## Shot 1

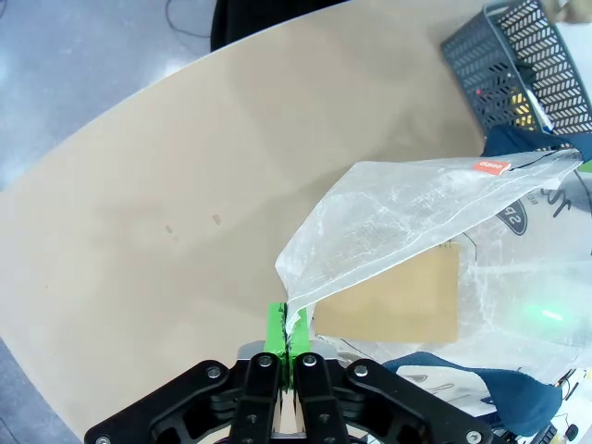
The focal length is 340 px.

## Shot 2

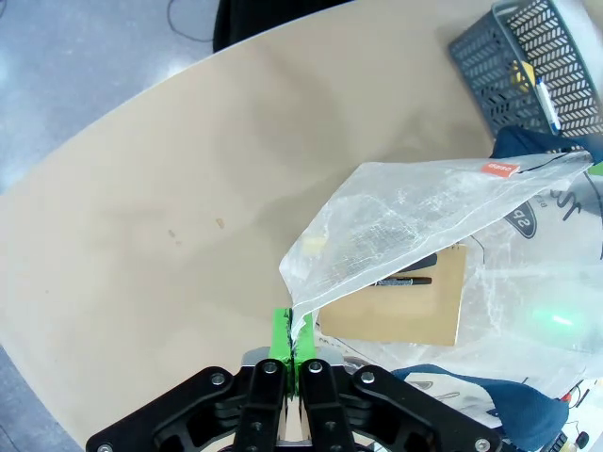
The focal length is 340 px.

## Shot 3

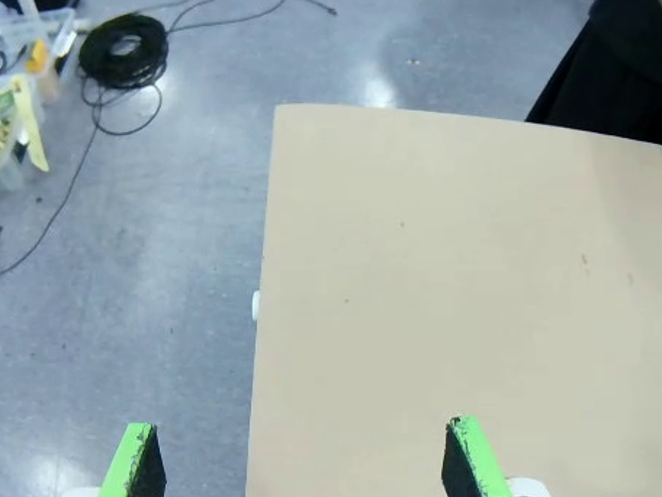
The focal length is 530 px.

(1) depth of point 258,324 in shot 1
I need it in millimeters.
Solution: The camera's distance to point 258,324 in shot 1 comes out to 411 mm.
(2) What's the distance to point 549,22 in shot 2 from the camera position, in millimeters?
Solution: The depth of point 549,22 in shot 2 is 245 mm.
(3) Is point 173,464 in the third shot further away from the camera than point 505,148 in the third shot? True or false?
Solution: True.
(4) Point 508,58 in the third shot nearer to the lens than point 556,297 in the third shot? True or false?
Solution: False.
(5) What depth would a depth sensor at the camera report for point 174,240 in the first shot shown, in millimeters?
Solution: The estimated depth of point 174,240 in the first shot shown from the camera is 383 mm.
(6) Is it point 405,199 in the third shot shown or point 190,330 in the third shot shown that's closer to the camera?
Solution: In the depth comparison of point 405,199 in the third shot shown and point 190,330 in the third shot shown, the closer one is point 405,199 in the third shot shown.
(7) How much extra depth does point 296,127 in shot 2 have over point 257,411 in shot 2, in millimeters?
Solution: Measured from the camera, point 296,127 in shot 2 sits behind point 257,411 in shot 2 by 322 mm.
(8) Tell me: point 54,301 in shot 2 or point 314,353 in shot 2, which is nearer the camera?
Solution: Comparing point 54,301 in shot 2 and point 314,353 in shot 2, the smaller distance from the camera belongs to point 314,353 in shot 2.
